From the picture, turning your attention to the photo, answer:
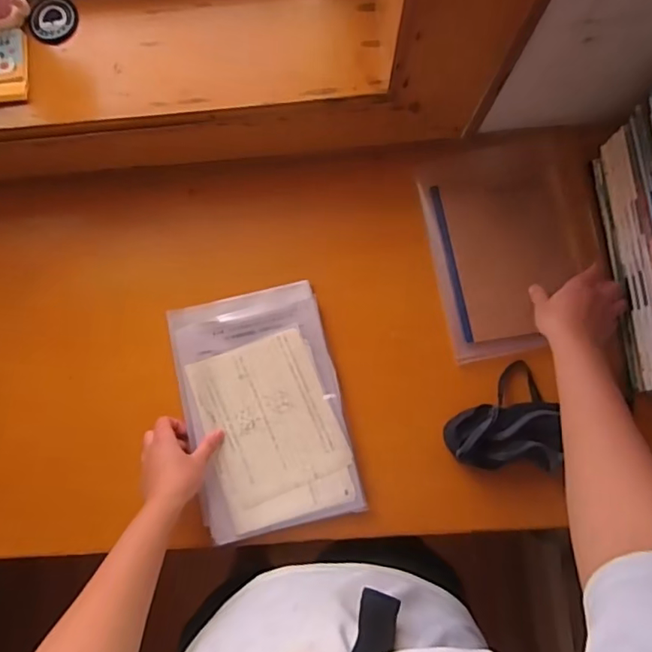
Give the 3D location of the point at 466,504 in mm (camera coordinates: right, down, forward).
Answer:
(166, 210, 632)

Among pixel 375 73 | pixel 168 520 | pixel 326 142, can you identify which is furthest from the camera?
pixel 326 142

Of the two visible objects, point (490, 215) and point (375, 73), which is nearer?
point (375, 73)

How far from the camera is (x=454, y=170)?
682mm

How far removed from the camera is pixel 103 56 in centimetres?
59.5

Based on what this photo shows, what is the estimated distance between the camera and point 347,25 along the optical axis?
594mm

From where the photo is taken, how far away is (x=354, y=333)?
67.6 centimetres

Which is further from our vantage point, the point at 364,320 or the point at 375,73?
the point at 364,320

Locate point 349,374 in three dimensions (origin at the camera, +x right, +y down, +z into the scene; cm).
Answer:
(3.0, 6.2, 67.5)

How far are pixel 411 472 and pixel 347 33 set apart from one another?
526 millimetres

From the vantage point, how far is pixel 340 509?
2.046ft

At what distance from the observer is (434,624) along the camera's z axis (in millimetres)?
484

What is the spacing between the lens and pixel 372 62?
1.917 ft

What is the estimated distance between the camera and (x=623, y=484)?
16.18 inches

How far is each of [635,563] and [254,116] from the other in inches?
21.61

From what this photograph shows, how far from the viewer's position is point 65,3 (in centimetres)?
60.0

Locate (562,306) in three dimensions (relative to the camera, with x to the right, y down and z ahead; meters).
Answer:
(0.252, -0.022, 0.571)

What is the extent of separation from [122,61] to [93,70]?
0.037 meters

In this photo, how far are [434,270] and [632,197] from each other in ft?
0.750

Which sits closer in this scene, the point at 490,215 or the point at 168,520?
the point at 168,520

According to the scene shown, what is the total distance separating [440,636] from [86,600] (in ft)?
0.985

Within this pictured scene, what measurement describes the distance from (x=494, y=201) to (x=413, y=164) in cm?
11.5

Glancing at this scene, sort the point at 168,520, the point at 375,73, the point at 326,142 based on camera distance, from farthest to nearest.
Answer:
the point at 326,142, the point at 375,73, the point at 168,520
